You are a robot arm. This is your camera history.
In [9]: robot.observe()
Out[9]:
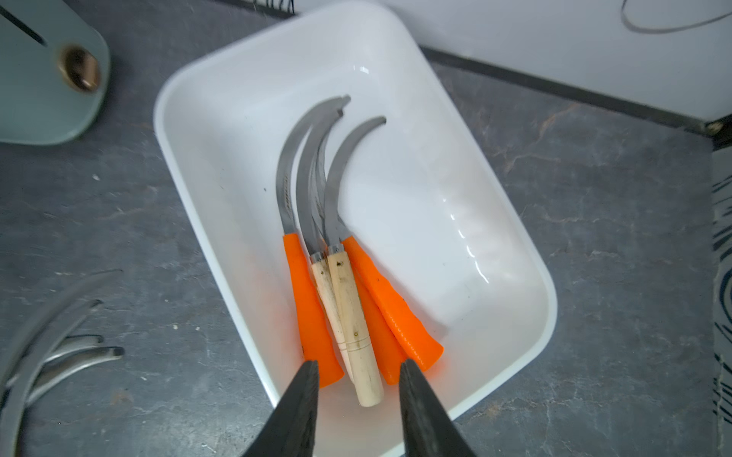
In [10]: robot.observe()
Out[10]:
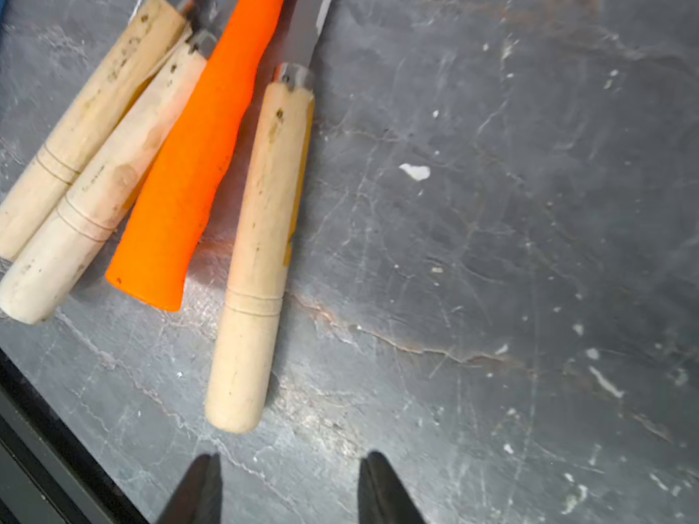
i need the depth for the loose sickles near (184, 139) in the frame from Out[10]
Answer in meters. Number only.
0.162

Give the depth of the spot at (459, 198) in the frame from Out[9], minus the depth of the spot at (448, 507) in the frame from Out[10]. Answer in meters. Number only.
0.089

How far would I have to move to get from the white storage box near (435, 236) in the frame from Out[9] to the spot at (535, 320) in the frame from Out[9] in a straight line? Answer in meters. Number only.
0.115

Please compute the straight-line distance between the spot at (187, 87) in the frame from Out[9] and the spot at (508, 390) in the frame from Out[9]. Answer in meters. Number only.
0.427

